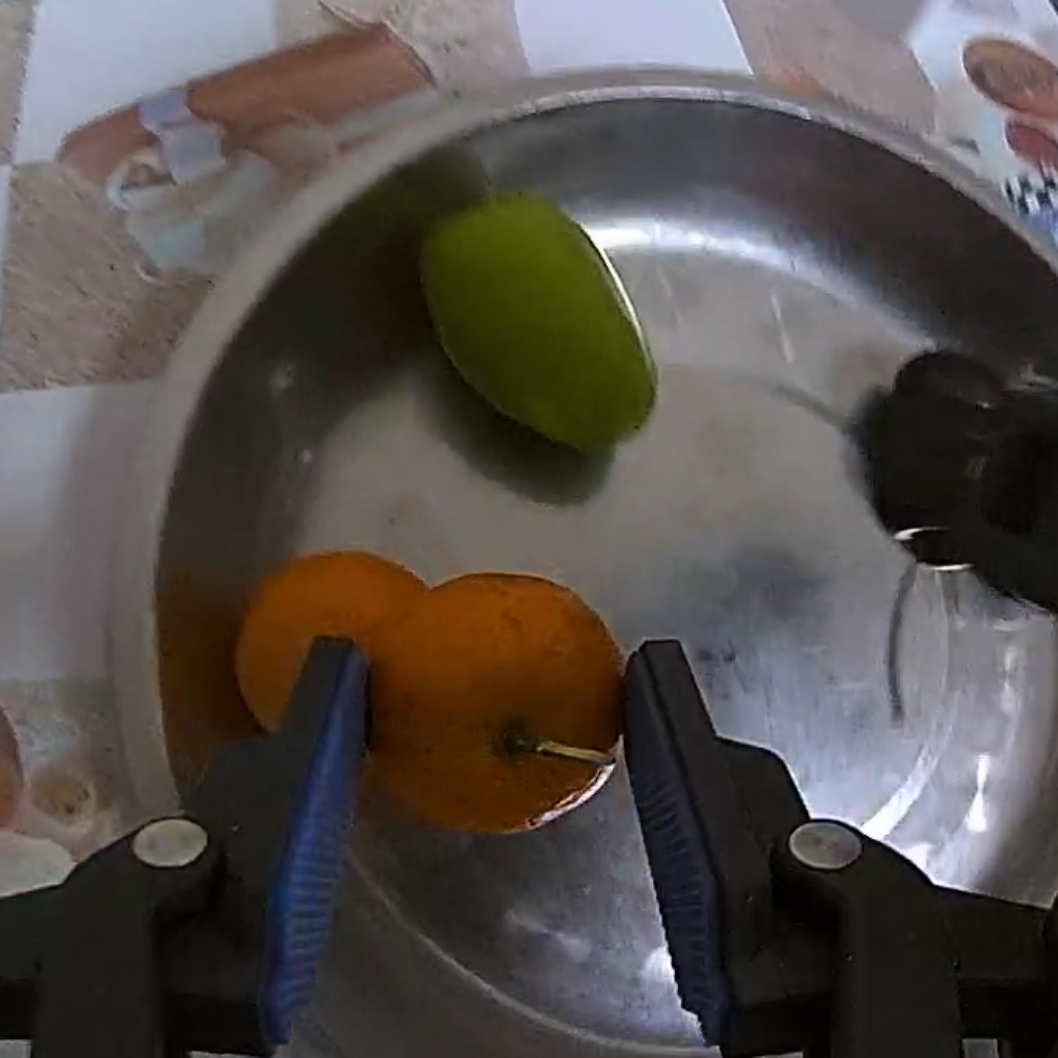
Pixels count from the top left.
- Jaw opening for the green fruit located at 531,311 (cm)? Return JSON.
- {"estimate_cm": 3.5}
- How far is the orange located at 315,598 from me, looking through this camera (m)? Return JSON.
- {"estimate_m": 0.152}
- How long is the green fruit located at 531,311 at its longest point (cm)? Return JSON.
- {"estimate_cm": 5.2}
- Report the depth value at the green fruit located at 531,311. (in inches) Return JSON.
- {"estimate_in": 7.0}
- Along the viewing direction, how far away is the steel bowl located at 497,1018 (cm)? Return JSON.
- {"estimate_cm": 14.9}
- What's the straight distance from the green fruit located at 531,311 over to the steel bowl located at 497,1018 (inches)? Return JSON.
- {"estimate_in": 5.2}
